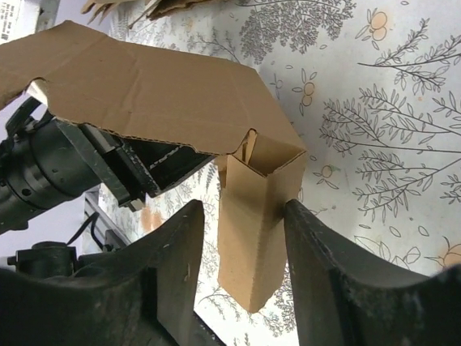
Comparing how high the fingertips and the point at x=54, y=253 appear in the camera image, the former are higher.
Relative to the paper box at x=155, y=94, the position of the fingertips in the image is lower.
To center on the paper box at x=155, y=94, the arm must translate left.
